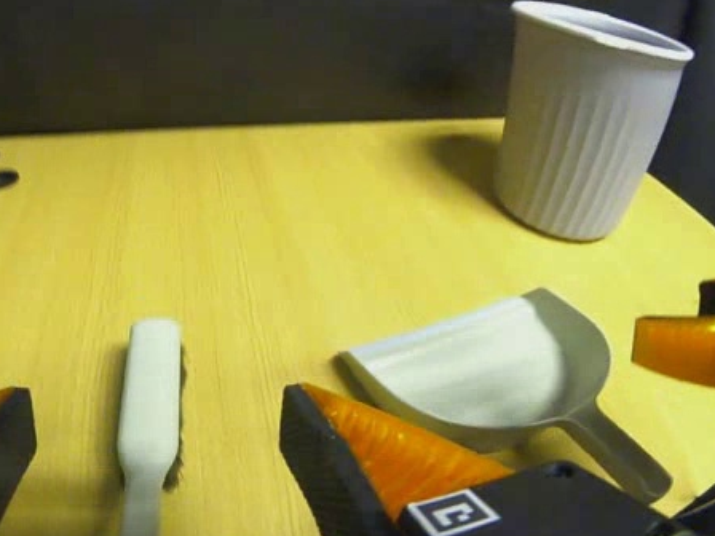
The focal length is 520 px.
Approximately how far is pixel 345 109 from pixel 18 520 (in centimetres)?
58.6

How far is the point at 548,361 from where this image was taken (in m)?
0.344

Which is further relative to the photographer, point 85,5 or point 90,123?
point 90,123

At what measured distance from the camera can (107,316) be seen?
0.322 m

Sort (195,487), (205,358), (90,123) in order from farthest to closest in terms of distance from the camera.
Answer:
(90,123) > (205,358) > (195,487)

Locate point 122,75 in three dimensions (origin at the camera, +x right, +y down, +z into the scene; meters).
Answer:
(-0.249, -0.239, 0.475)

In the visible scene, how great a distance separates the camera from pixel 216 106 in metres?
0.548

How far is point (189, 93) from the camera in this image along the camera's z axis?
0.522m

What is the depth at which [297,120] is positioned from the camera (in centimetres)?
60.7

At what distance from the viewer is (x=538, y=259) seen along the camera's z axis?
0.444m

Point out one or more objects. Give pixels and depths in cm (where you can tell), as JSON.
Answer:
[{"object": "broom", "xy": [147, 431]}, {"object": "bench", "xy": [83, 256], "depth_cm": 36.3}]

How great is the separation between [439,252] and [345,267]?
8.6 cm

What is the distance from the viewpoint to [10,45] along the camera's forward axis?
1.307 feet

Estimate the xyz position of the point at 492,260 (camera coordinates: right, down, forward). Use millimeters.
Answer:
(118, -2, 436)

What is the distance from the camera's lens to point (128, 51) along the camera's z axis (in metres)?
0.457

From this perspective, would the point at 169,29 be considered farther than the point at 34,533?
Yes

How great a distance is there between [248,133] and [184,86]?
103mm

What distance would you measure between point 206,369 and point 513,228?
0.313 m
